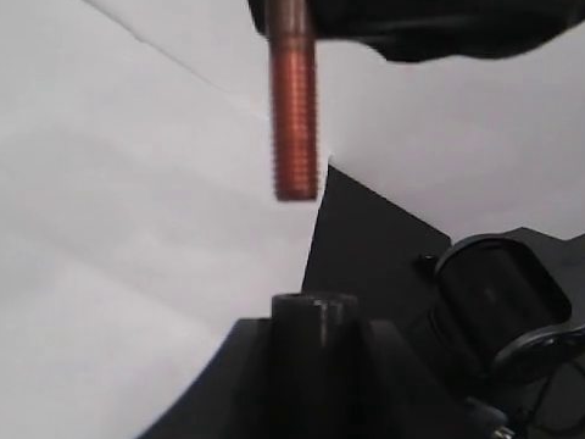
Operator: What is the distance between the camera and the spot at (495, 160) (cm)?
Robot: 68.9cm.
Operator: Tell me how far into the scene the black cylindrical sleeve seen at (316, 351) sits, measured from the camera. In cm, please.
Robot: 10.8cm.
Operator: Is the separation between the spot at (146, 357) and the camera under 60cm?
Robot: Yes.
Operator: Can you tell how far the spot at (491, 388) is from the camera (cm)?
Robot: 42.3cm.
